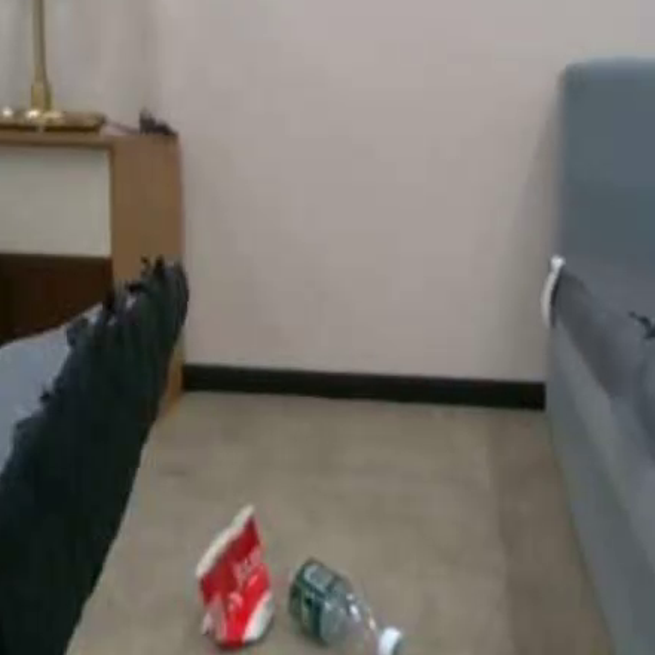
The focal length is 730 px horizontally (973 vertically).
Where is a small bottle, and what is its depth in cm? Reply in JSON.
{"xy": [331, 611], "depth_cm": 86.4}
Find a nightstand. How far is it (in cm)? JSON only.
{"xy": [24, 225], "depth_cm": 129.2}
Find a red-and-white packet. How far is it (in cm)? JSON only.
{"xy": [232, 577], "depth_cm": 90.5}
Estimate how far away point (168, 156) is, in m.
1.533
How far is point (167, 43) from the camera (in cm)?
159.5
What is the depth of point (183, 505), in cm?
117.5
